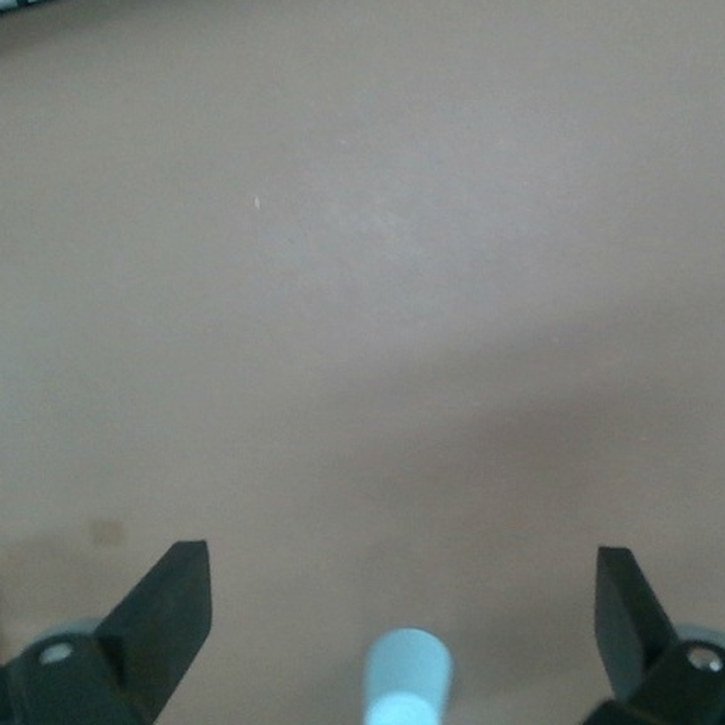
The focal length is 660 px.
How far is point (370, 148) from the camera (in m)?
0.57
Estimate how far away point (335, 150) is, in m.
0.57
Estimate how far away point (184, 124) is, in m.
0.57
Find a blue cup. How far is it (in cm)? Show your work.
Position in the image: (408, 674)
Edge pixels: (364, 676), (452, 676)
Span in pixels = 452 − 364 = 88 px
Physical span ≈ 7.8 cm
Distance = focal length × physical span / span in pixels = 660 × 7.8 / 88 = 58.5 cm
